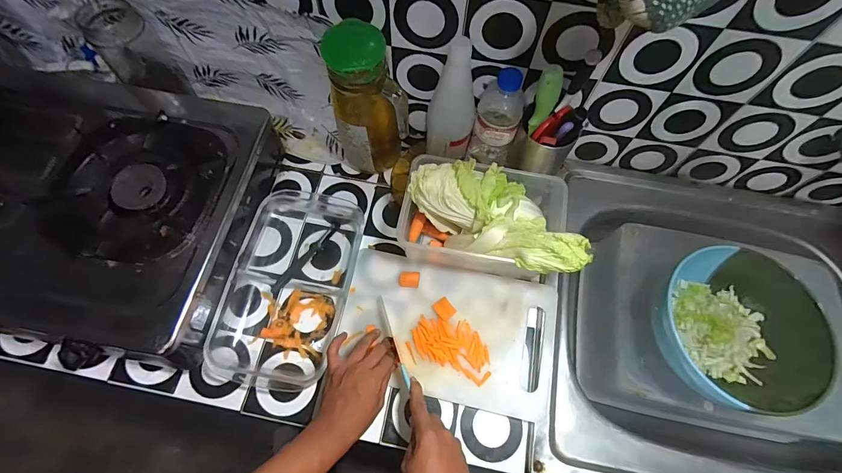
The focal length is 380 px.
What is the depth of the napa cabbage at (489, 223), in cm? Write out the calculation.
Edges: (407, 189), (589, 241)
Physical span ≈ 27.4 cm
Span in the image = sqrt((589 - 407)^2 + (241 - 189)^2) = 189 px
Depth = focal length * physical span / span in the image = 380 * 27.4 / 189 = 55.1 cm
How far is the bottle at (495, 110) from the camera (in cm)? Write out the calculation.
Edges: (509, 66), (488, 164)
Physical span ≈ 14.9 cm
Span in the image = sqrt((509 - 488)^2 + (164 - 66)^2) = 100 px
Depth = focal length * physical span / span in the image = 380 * 14.9 / 100 = 56.6 cm
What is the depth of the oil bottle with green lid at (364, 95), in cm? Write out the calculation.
Edges: (348, 18), (383, 172)
Physical span ≈ 23.8 cm
Span in the image = sqrt((383 - 348)^2 + (172 - 18)^2) = 158 px
Depth = focal length * physical span / span in the image = 380 * 23.8 / 158 = 57.2 cm
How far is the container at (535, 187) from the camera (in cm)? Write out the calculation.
Edges: (402, 202), (565, 230)
Physical span ≈ 24.8 cm
Span in the image = sqrt((565 - 402)^2 + (230 - 202)^2) = 165 px
Depth = focal length * physical span / span in the image = 380 * 24.8 / 165 = 57.1 cm
